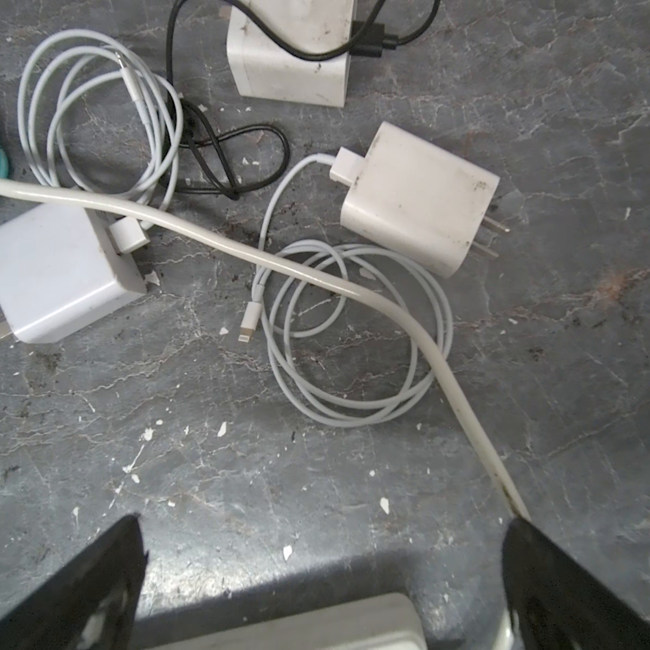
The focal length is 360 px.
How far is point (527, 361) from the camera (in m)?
0.178
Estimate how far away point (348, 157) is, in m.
0.174
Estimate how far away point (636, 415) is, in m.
0.174
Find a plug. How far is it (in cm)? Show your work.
Position in the image: (418, 199)
Edge pixels: (336, 159), (478, 230)
Size in the image = sqrt((478 - 336)^2 + (230 - 159)^2) = 159 px
Actual size ≈ 7.2 cm
Distance = focal length * actual size / size in the image = 360 * 7.2 / 159 = 16.3 cm
